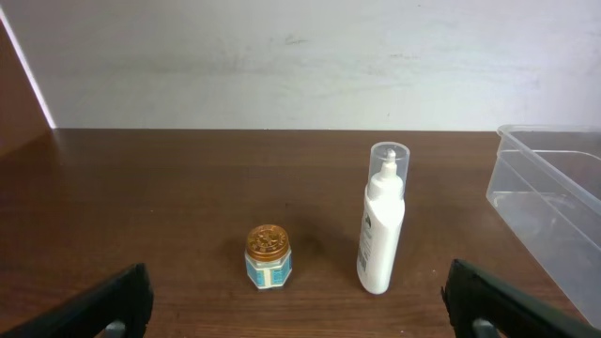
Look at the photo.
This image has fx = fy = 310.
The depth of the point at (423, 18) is 52 centimeters.
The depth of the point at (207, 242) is 35 centimeters.
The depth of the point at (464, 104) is 59 centimeters.
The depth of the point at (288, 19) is 53 centimeters.
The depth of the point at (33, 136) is 62 centimeters.
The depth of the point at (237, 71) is 58 centimeters.
